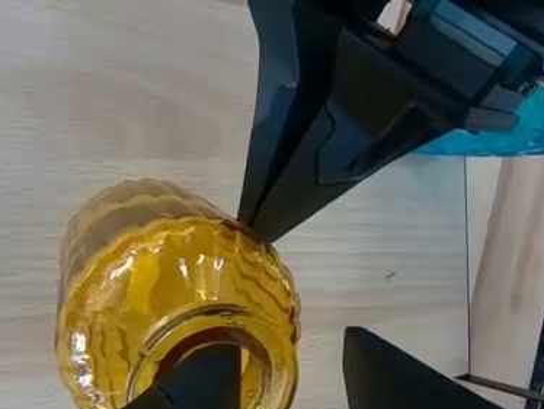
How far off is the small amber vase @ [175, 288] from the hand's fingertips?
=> about 0.032 meters
